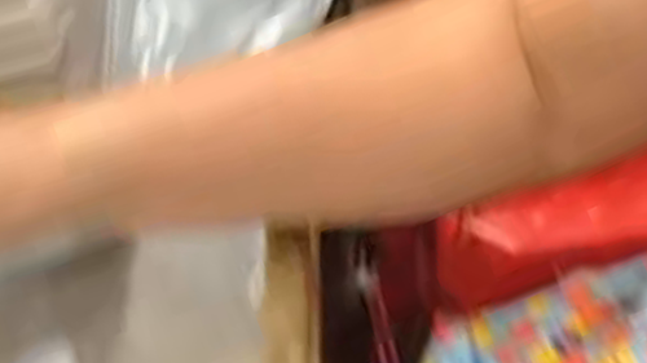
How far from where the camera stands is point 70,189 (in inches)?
14.10

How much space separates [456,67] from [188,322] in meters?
0.15

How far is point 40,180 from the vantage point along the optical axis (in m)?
0.35

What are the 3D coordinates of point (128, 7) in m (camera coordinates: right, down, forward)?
(-0.095, -0.085, 0.505)

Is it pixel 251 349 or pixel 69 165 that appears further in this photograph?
pixel 251 349

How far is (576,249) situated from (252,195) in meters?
0.34

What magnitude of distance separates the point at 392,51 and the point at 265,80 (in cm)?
4.9

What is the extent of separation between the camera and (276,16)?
1.691 feet

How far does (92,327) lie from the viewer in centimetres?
43.1

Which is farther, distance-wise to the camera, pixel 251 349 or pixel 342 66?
pixel 251 349

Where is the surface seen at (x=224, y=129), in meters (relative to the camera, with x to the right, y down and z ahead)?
(-0.035, -0.018, 0.370)

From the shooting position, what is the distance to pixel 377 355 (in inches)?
38.32

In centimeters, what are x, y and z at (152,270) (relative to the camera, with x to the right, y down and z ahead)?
(-7.3, 3.8, 43.8)

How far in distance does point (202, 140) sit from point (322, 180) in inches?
1.92

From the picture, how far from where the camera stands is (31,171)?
0.35 meters

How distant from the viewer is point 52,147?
1.152 ft

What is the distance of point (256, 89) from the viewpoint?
0.38 metres

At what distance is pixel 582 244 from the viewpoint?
669 millimetres

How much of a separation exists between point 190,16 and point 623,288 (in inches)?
9.42

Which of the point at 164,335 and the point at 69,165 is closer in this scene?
the point at 69,165

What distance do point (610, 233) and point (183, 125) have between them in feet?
1.26
